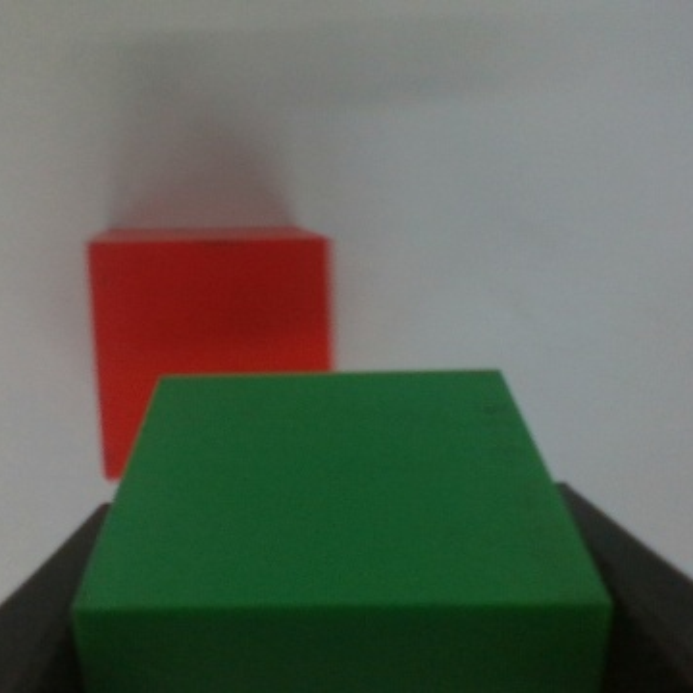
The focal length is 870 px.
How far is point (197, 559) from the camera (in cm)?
9.1
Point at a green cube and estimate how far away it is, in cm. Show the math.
Location: (341, 551)
Opposite edges: (102, 532), (574, 532)
Apparent size = 574 - 102 = 472 px
True size ≈ 5.2 cm
Distance = focal length · true size / apparent size = 870 · 5.2 / 472 = 9.6 cm
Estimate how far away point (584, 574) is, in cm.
8.9
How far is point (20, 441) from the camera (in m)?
0.22
